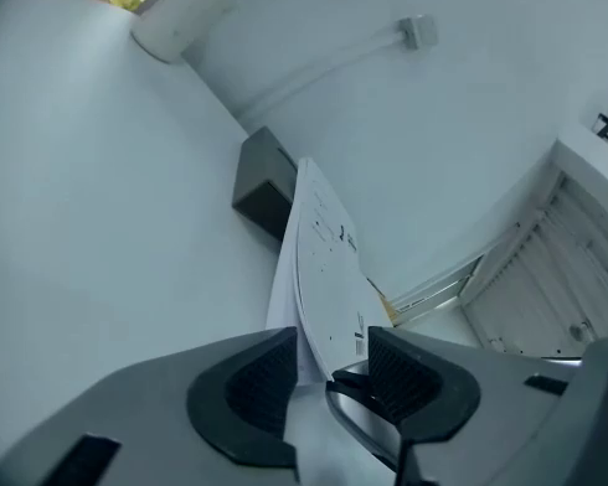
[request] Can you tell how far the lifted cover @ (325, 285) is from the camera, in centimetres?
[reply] 19.3 centimetres
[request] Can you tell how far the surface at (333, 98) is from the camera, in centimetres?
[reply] 39.1 centimetres
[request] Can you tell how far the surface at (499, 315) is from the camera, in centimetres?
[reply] 244.2 centimetres
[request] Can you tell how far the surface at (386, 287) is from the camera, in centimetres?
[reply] 142.3 centimetres
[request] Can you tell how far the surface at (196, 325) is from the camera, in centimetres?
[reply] 10.3 centimetres
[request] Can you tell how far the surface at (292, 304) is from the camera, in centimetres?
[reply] 14.1 centimetres
